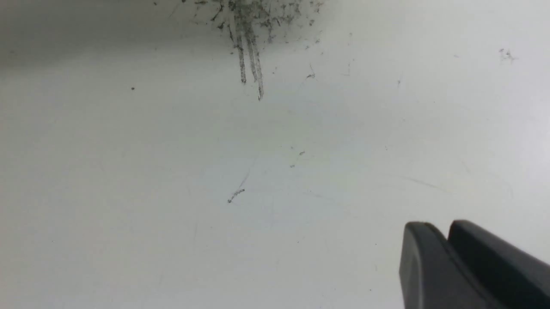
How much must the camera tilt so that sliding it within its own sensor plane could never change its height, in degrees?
about 19 deg
